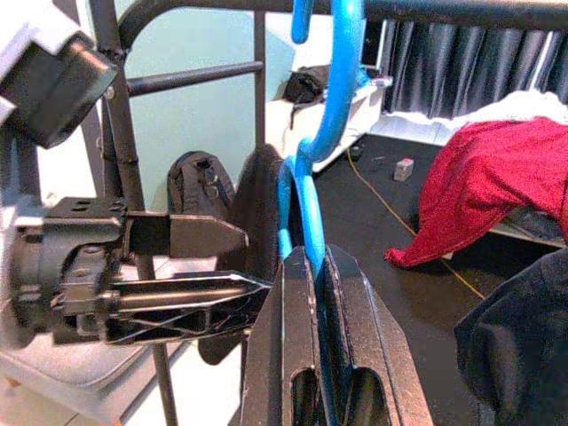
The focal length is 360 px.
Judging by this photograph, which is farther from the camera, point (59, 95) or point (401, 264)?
point (401, 264)

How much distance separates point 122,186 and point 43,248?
243 millimetres

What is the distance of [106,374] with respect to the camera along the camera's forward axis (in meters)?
0.688

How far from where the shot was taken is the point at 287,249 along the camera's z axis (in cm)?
12.3

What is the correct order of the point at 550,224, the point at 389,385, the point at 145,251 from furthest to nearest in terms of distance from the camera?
the point at 550,224
the point at 145,251
the point at 389,385

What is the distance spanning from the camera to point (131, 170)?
0.363 m

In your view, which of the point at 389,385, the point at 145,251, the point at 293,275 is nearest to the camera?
the point at 389,385

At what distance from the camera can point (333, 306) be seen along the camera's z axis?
0.078 metres

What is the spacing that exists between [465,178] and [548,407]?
102.8cm

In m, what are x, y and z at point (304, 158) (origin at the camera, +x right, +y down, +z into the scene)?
(0.006, -0.015, 0.104)

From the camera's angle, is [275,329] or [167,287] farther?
[167,287]

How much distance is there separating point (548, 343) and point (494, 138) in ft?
4.142

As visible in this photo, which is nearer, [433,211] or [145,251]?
[145,251]

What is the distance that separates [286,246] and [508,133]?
1589 millimetres

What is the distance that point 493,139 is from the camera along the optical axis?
1386 millimetres

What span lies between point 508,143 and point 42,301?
1547mm

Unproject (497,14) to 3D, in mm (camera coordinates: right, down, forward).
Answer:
(117, -107, 196)

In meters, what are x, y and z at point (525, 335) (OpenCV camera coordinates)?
(0.250, 0.131, 0.370)

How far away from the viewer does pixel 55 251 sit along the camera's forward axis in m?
0.142

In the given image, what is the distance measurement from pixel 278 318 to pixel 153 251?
133 millimetres

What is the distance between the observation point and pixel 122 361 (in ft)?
2.354

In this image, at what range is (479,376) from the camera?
0.410 m

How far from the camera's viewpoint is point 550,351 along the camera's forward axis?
350 mm
